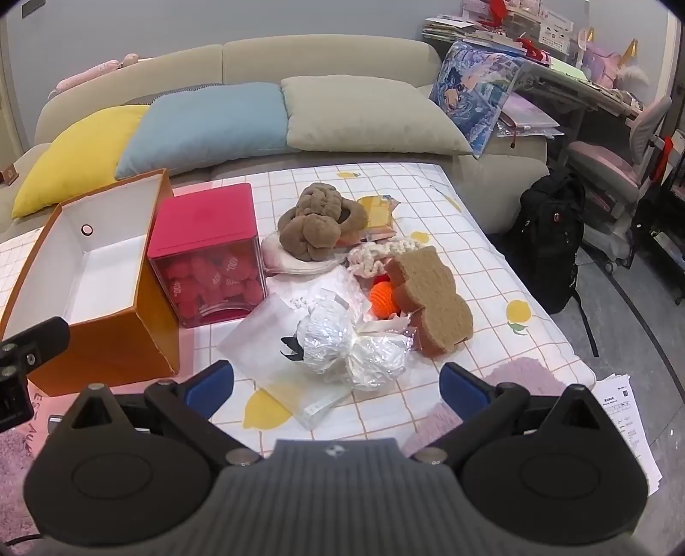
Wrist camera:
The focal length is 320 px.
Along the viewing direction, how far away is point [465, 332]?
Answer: About 0.334 meters
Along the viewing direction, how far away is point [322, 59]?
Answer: About 1.065 meters
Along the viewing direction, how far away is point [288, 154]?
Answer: About 0.675 meters
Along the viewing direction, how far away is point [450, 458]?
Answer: About 0.056 meters
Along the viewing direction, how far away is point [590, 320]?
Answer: About 0.889 meters
